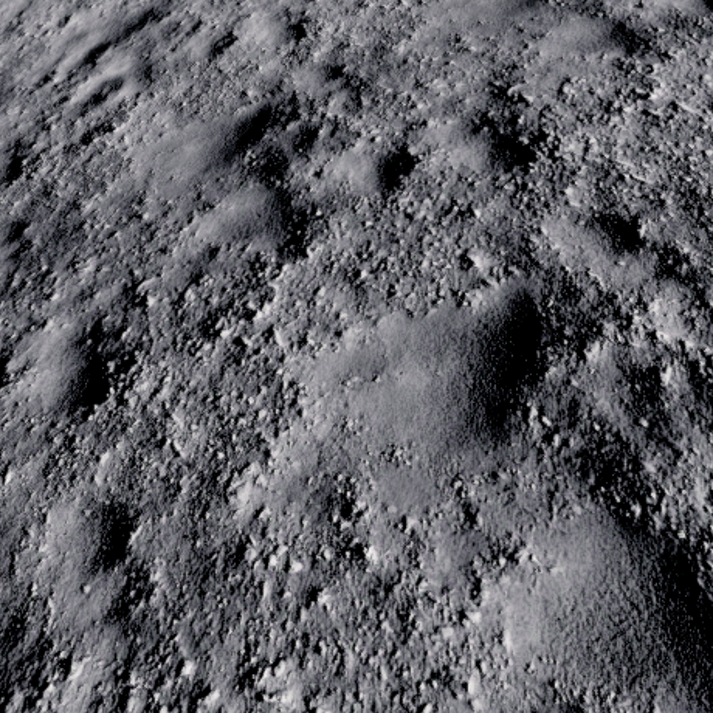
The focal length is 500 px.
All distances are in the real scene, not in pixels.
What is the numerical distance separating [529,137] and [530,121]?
0.26 metres

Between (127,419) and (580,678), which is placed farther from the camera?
(127,419)

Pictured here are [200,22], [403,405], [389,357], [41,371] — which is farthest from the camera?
[200,22]

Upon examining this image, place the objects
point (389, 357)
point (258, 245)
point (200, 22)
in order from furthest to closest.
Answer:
point (200, 22) > point (258, 245) > point (389, 357)

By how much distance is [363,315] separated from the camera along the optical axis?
3776 millimetres

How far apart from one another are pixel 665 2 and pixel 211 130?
5139 millimetres

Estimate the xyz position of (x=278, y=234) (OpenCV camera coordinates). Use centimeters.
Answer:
(-72, -107, 453)

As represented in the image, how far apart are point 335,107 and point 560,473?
4.71m

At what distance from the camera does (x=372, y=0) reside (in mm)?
7363

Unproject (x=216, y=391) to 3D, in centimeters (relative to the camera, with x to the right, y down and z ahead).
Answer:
(-102, 26, 348)

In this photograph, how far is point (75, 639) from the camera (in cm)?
248

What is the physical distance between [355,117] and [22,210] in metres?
3.89

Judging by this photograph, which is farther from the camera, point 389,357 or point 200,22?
point 200,22

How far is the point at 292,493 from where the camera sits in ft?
9.56

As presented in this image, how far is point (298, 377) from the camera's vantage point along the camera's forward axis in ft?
11.4

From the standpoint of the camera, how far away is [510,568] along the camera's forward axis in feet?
8.28

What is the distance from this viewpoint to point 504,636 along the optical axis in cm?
232

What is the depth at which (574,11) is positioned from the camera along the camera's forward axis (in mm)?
6284

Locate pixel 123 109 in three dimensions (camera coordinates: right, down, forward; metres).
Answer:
(-3.07, -3.19, 6.56)

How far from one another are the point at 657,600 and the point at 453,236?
285 centimetres

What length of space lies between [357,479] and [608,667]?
4.87 ft

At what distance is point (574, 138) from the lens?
4.77 metres

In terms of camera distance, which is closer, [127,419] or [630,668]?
[630,668]
